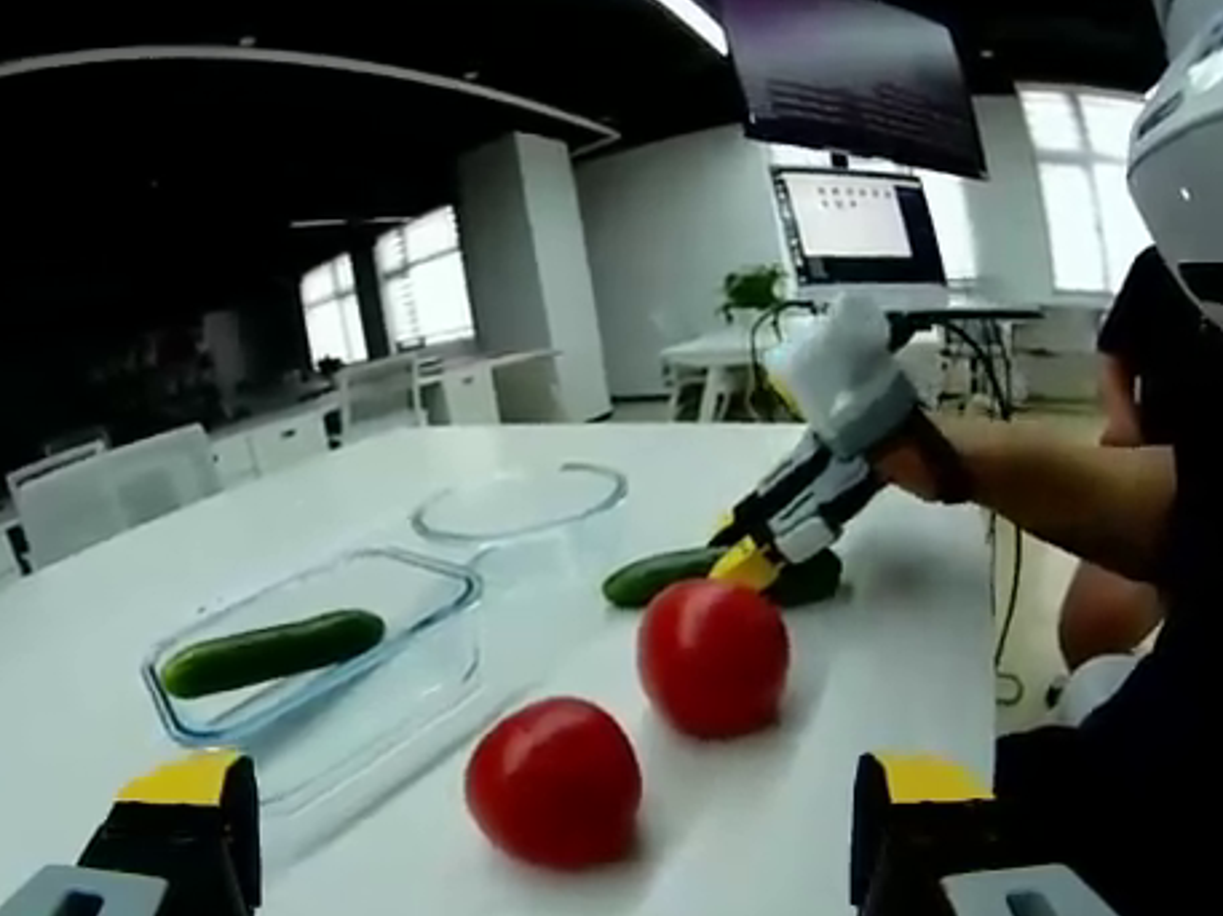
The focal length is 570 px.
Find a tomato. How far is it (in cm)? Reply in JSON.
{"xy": [555, 778], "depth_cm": 17.2}
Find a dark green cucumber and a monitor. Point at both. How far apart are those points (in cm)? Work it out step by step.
Dark green cucumber: pixel (632, 585), depth ≈ 36.8 cm
Monitor: pixel (860, 229), depth ≈ 81.7 cm
Offset in the image plane ≈ 71.0 cm
Depth offset = 81.7 − 36.8 = 44.9 cm
Straight-line distance = √(offset in the image plane² + depth offset²) = √(71.0² + 44.9²) = 84.0 cm
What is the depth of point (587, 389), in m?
4.65
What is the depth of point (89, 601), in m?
0.54
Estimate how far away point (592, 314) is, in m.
4.66
